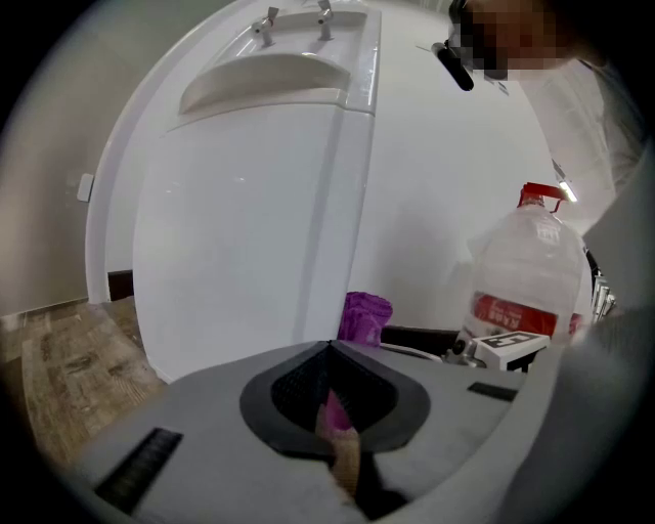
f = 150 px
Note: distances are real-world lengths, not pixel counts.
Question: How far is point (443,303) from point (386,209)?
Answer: 32.3 cm

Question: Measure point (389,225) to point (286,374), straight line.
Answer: 40.8 cm

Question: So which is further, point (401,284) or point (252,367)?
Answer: point (401,284)

